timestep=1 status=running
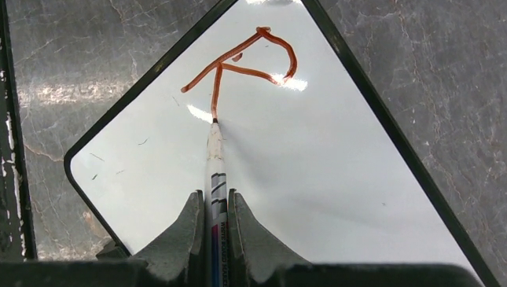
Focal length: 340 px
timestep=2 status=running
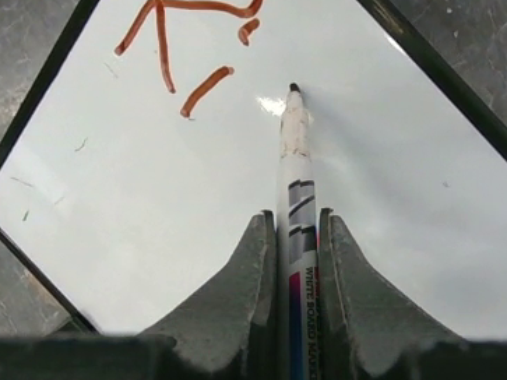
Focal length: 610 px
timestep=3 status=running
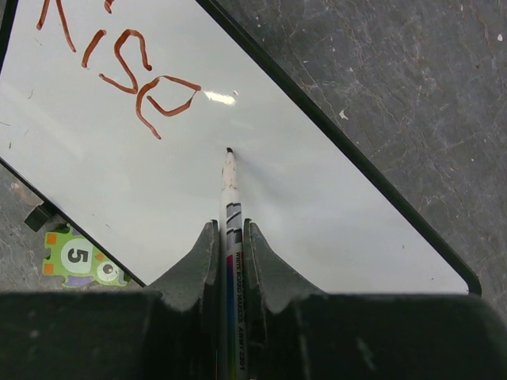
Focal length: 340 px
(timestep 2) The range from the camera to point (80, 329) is 302 mm.
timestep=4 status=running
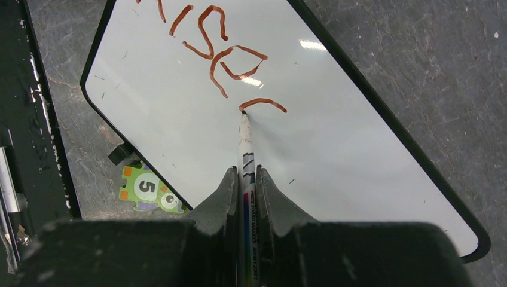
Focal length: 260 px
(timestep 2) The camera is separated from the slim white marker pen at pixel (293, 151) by 161 mm.
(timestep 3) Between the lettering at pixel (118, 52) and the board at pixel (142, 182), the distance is 81 mm.
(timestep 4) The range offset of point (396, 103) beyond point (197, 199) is 63 mm.
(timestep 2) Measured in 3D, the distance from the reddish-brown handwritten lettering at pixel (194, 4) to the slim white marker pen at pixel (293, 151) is 62 mm.
